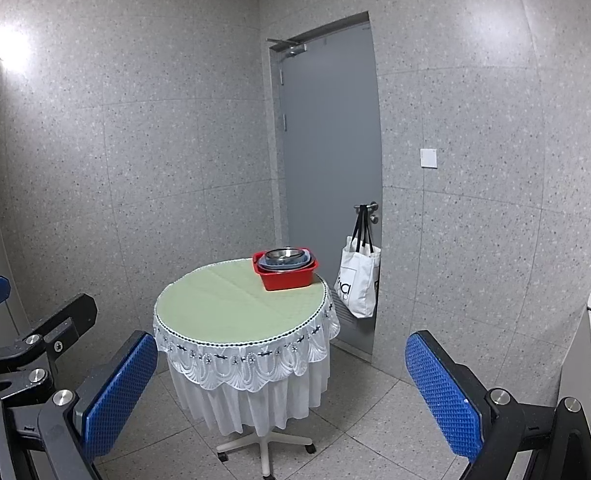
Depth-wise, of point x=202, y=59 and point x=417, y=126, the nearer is point x=417, y=126.
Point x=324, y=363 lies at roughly 0.9 m from the camera.
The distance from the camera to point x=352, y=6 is 1.3 m.
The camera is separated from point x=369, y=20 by 1.3 m.
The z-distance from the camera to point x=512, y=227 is 1.0 m.
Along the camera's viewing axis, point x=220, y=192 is 1.9 m out.
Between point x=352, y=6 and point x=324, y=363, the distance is 1.8 m.
